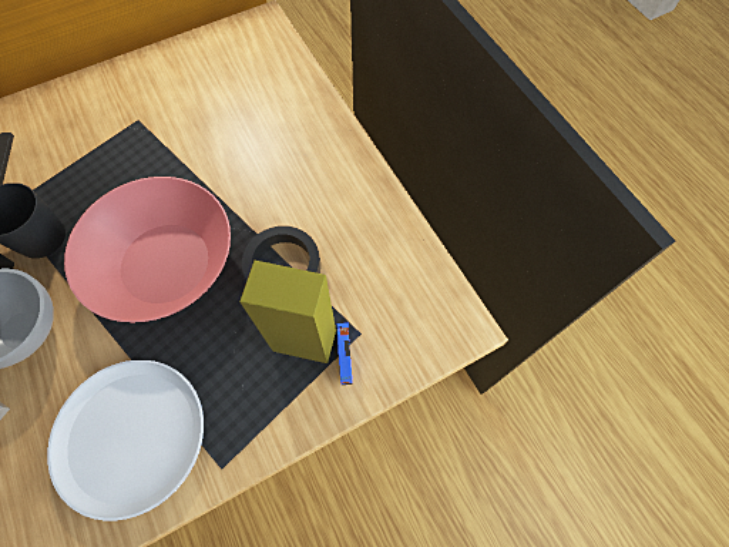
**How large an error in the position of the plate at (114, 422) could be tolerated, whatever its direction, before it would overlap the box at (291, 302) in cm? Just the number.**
10.1

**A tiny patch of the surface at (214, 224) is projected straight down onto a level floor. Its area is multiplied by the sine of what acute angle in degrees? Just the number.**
39

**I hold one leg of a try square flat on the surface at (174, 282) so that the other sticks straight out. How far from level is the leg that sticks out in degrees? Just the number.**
90

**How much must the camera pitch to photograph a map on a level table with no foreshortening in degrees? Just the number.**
24

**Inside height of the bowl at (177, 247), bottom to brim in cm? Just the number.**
5.4

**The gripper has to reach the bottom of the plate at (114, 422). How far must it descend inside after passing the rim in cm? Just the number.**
1.2

